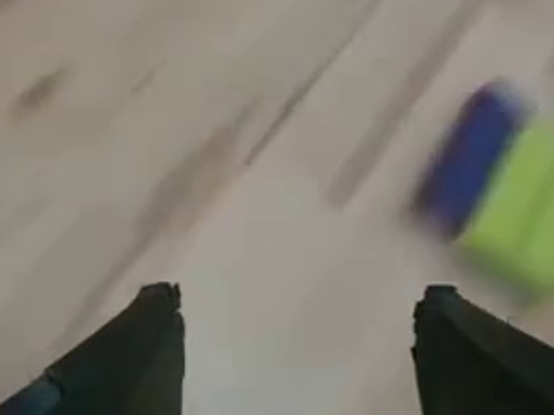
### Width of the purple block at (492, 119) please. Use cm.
Just about 2.4 cm.

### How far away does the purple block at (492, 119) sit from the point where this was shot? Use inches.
It's about 12.7 in away.

